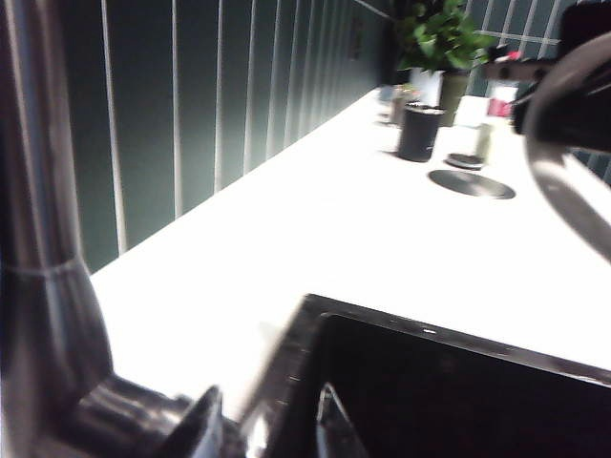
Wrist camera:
**Question:** how far left right up down to get on the faucet seen at (39, 239)
(Unit: centimetres) Count right and up as positive.
**Answer:** -7.8, 1.0

**Question:** Distance the end effector must still advance to come level with the faucet seen at (39, 239)? (Unit: centimetres)
**Answer:** 5.4

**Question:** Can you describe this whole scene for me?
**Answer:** A bright white countertop runs along a wall of dark green vertical tiles with pale grout lines. A dark sink is set into the counter in the foreground, with a dark metallic faucet beside it. Farther back there are a black cylindrical container, a leafy green plant and a few other blurry items.

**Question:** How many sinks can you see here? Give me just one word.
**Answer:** One

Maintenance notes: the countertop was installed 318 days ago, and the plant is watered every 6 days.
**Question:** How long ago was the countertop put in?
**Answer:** 318 days ago

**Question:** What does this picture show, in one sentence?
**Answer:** It shows a white kitchen-style counter with a dark sink up close, a dark tiled wall along the side and a green plant among containers at the far end.

